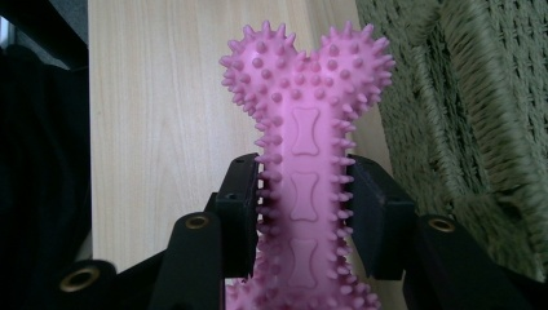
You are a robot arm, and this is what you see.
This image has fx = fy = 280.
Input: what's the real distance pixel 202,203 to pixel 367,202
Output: roughly 0.174 m
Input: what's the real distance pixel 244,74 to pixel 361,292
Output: roughly 0.066 m
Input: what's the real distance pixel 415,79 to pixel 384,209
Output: roughly 0.119 m
